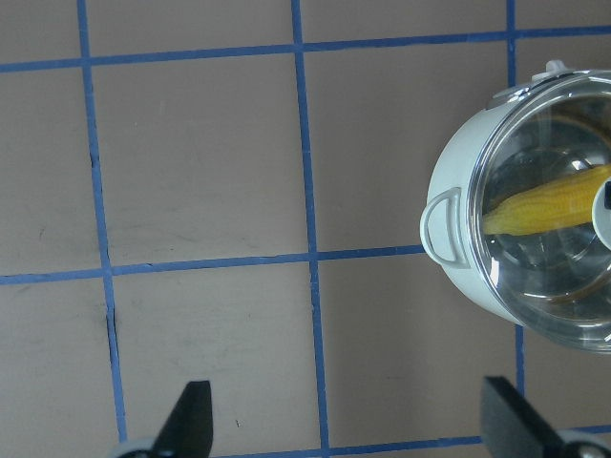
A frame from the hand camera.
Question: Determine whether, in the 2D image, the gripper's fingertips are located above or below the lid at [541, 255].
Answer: The gripper's fingertips appear below the lid at [541, 255] in the 2D image.

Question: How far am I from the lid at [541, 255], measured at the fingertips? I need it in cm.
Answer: My estimate: 38.9 cm.

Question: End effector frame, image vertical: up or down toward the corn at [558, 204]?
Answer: It's up.

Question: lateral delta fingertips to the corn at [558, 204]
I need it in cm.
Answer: Best guess: 22.6 cm to the right.

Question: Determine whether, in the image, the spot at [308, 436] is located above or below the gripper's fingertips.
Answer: The spot at [308, 436] appears below the gripper's fingertips in the image.

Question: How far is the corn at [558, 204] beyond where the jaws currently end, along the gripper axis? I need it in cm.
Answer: Around 26.5 cm to go.

